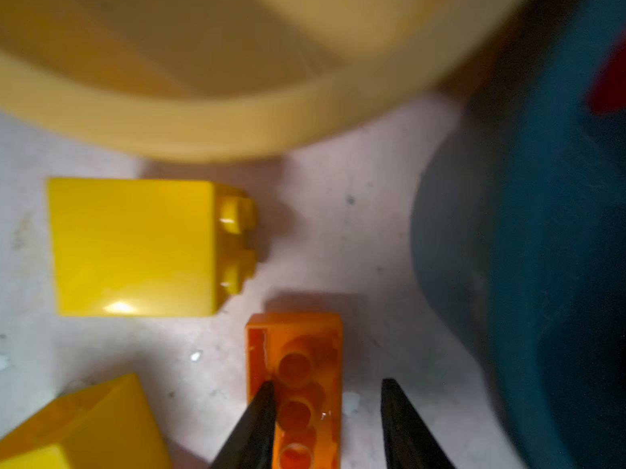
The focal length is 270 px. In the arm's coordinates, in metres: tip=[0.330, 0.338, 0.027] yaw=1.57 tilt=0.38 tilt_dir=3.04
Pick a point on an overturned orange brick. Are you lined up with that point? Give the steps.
Overturned orange brick: pixel (309, 342)
Spot straight below the gripper: (322, 392)
Error right in the picture ≈ -0.004 m
Error up in the picture ≈ 0.018 m
Picture right, in the arm's axes = (cos(yaw), sin(yaw)) = (cos(1.57), sin(1.57)) = (0.001, 1.000)
Picture up, in the arm's axes = (-sin(yaw), cos(yaw)) = (-1.000, 0.001)
Move = error right · picture right + error up · picture up = -0.004 · (0.001, 1.000) + 0.018 · (-1.000, 0.001) = (-0.018, -0.004) m
Goal = tip + move = (0.330, 0.338) + (-0.018, -0.004) = (0.312, 0.334) m
Length of the move = √((-0.018)² + (-0.004)²) = 0.018 m
Lined up (within 0.02 m)? 0.018 < 0.02, so yes
